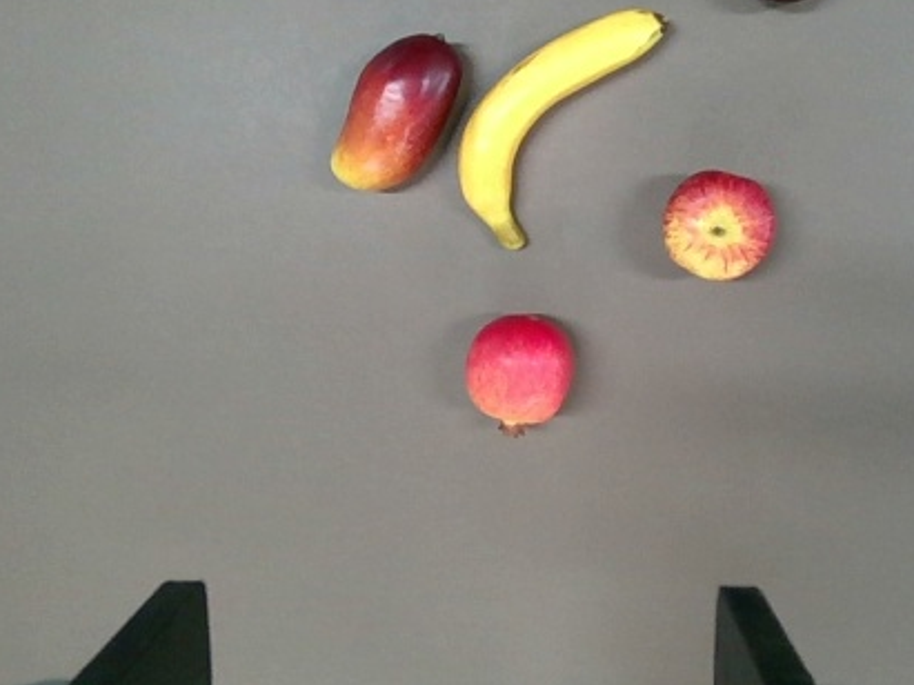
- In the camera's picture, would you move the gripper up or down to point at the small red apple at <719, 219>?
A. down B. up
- B. up
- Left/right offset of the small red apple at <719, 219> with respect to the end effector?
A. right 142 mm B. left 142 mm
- A. right 142 mm
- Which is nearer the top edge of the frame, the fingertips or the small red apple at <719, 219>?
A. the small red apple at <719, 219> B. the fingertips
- A. the small red apple at <719, 219>
